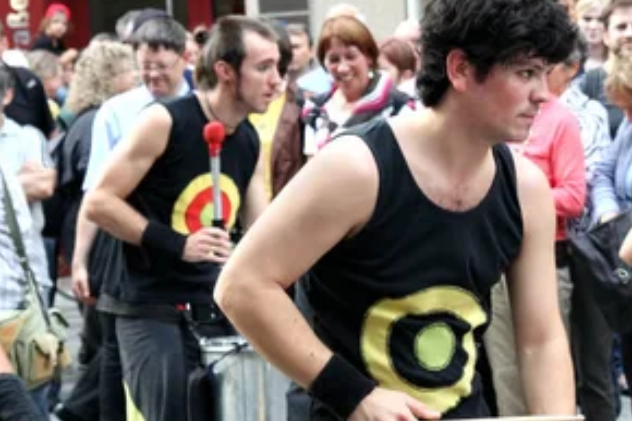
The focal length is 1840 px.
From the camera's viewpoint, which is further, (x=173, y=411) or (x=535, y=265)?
(x=173, y=411)

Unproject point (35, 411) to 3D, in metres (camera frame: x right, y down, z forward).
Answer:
(-0.44, 0.32, 2.95)

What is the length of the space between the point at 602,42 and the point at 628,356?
362cm

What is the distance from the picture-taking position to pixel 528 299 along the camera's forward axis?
12.4ft

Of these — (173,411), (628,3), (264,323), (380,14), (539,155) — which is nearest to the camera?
(264,323)

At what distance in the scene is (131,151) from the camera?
6.07 meters

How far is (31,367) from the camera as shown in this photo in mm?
7228

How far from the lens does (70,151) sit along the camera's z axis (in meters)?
9.67

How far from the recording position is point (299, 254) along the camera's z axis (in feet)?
11.6

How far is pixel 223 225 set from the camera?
614 cm

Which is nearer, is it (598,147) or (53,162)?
(598,147)

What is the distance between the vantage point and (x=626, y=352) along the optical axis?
24.3 feet

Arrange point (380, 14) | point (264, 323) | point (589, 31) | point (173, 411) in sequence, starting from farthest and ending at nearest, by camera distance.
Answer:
1. point (380, 14)
2. point (589, 31)
3. point (173, 411)
4. point (264, 323)

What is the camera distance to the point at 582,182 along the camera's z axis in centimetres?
740

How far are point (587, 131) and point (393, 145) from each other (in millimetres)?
4546

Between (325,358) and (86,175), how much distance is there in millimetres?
6051

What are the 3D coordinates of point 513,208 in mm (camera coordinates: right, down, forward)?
(401, -5, 3736)

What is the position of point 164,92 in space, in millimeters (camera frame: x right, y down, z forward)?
(-670, -521, 8223)

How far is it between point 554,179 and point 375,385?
396 cm

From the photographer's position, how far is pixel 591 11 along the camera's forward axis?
426 inches

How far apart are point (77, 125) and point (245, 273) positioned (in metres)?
6.24

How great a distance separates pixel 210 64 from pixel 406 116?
8.32 ft

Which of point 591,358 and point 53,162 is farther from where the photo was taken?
point 53,162
